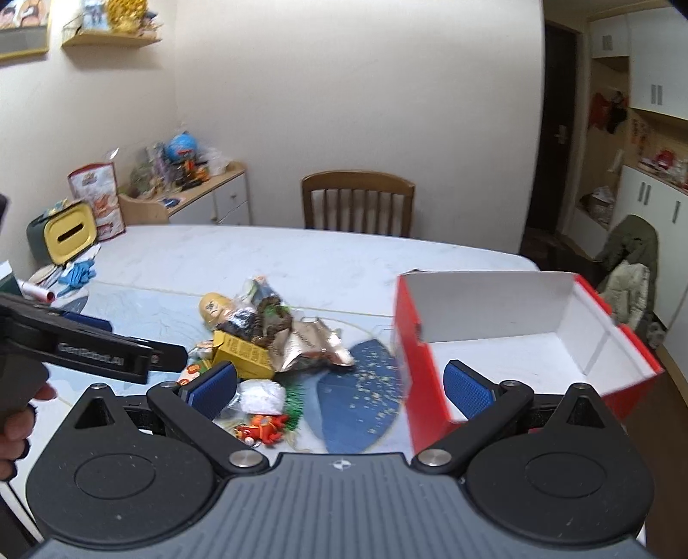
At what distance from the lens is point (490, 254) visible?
665 mm

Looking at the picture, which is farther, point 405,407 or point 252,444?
point 405,407

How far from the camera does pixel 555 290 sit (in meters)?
0.39

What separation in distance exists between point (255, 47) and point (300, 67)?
234mm

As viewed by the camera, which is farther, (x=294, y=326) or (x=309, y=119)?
(x=309, y=119)

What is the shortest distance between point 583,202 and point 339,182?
98.69 inches

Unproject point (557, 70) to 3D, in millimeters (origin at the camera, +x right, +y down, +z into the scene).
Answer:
(1995, -1996, 1935)

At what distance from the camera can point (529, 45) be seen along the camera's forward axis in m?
0.87

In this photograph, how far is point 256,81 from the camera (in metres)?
1.15

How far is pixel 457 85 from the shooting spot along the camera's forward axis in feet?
3.43

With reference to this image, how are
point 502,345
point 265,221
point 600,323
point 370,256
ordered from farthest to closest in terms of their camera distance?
point 265,221, point 370,256, point 502,345, point 600,323

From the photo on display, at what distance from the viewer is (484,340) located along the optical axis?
1.404 ft

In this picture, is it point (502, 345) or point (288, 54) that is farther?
point (288, 54)

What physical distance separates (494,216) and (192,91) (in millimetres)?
1510

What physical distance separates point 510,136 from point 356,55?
71.8 cm

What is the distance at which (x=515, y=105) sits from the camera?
1.03 metres

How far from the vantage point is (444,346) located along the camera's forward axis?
0.42 m

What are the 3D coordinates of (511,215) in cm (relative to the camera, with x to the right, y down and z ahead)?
(77.0, -32.6, 129.0)

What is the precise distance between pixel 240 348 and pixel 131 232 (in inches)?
28.83

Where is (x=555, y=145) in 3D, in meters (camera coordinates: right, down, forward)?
(2.024, -1.334, 2.320)

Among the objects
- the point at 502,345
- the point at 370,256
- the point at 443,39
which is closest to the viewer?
the point at 502,345

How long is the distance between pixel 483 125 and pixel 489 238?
0.52 metres

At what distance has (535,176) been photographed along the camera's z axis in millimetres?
2511
